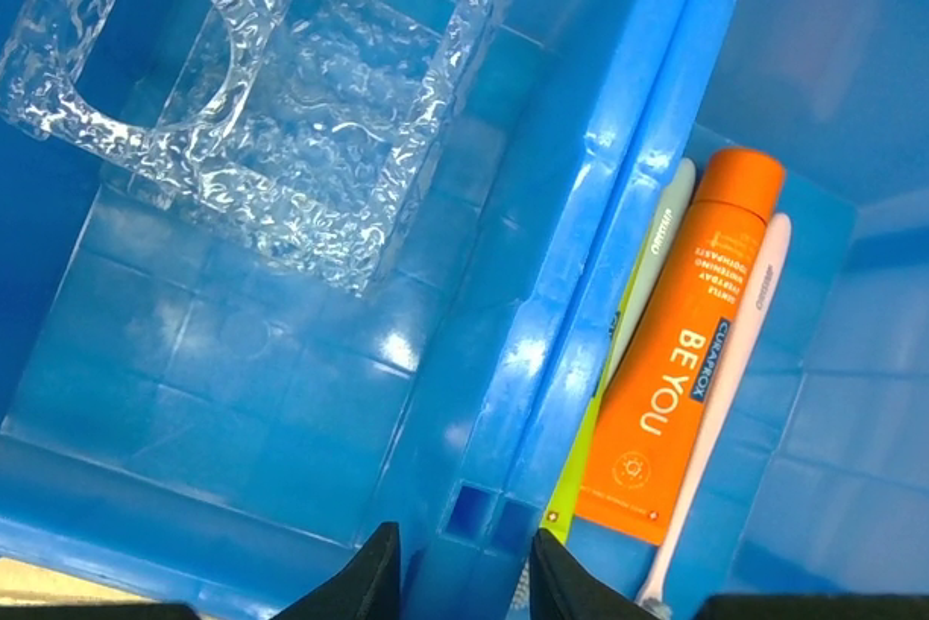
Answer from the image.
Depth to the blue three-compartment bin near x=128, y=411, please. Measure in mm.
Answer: 233 mm.
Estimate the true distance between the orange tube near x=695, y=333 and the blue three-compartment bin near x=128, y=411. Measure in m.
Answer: 0.204 m.
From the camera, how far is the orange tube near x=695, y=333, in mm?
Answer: 235 mm.
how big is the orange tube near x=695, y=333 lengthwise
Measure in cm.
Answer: 14.8 cm.
